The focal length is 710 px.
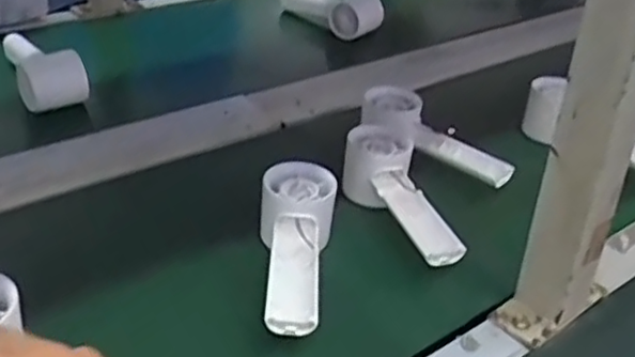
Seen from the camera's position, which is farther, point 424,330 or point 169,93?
point 169,93

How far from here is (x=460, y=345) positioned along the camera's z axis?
1.597 ft

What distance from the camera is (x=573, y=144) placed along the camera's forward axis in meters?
0.449

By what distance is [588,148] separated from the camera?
442 millimetres

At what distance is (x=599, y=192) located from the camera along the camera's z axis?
0.452 metres

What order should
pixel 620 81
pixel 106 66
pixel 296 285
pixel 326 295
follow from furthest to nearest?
1. pixel 106 66
2. pixel 326 295
3. pixel 296 285
4. pixel 620 81

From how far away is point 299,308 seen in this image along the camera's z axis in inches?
18.46

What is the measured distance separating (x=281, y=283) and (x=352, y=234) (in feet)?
0.348

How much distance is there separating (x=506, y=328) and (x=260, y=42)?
70.0 centimetres

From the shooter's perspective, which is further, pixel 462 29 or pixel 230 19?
pixel 462 29

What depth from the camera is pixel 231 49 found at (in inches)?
43.58

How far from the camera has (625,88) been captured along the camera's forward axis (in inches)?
16.59

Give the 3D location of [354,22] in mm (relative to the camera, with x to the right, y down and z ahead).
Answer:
(50, -213, 965)

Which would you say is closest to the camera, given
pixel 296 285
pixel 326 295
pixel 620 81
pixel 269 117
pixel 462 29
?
pixel 620 81

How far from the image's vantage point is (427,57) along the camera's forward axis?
86.0cm

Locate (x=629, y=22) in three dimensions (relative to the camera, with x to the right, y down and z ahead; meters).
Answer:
(0.174, -0.087, 0.398)

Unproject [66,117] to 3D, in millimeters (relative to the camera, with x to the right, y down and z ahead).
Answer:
(-270, -66, 753)

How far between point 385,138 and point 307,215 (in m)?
0.137

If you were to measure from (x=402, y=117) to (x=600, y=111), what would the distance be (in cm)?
28.1

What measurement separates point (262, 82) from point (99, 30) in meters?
0.255

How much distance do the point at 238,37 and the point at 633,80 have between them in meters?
0.756

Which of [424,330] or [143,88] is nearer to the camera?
[424,330]

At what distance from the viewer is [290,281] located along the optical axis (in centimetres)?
48.6
